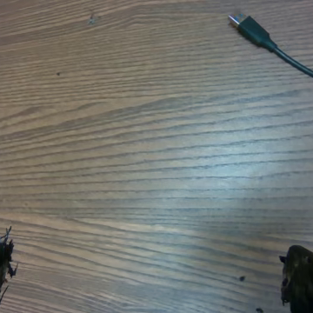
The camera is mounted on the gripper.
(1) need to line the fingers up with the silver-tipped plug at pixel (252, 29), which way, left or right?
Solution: Going by the photo, right.
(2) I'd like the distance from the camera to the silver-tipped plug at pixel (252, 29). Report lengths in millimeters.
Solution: Somewhere near 243 mm.
